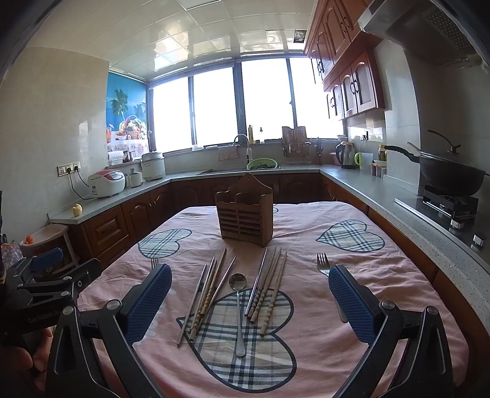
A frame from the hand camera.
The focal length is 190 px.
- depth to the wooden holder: 0.491 m
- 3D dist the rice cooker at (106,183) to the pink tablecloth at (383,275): 1.591 m
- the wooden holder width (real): 0.161 m
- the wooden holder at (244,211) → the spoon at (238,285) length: 0.198 m
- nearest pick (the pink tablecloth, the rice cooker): the pink tablecloth
